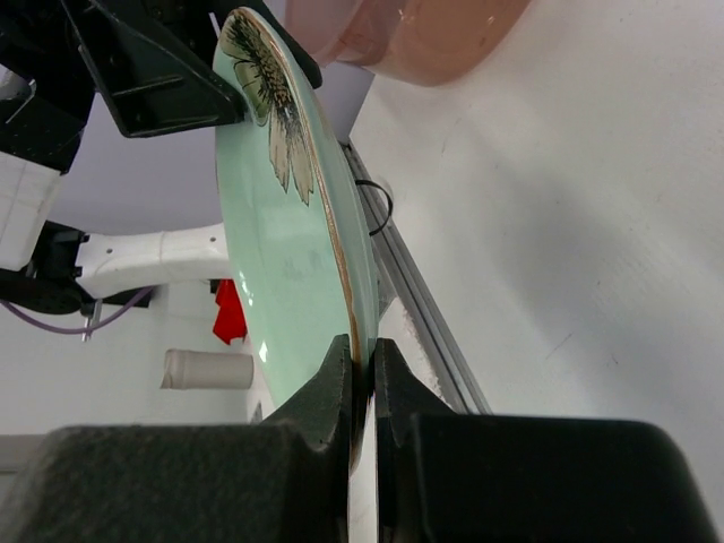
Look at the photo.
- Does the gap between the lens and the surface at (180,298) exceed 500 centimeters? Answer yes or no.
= no
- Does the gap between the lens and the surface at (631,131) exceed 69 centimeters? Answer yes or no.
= no
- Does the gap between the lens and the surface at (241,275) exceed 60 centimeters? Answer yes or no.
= no
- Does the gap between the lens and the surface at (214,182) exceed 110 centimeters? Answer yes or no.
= no
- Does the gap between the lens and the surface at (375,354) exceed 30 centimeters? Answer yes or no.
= no
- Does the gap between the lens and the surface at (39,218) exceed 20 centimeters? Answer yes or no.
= yes
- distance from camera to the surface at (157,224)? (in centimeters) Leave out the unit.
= 81.1
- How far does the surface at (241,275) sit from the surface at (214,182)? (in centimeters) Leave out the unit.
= 58.7
